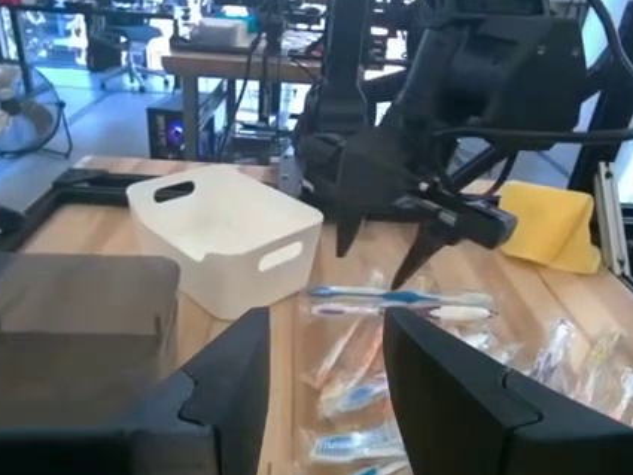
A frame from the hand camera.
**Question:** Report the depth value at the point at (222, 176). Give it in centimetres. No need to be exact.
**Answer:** ~61 centimetres

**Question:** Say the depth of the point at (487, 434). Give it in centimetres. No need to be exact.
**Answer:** ~6 centimetres

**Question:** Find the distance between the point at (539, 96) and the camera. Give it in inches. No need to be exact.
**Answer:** ~12 inches

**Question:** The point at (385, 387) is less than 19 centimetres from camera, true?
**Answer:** Nope

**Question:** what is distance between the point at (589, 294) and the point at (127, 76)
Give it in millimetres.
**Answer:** ~4305 millimetres

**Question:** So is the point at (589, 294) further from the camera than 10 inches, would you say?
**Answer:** Yep

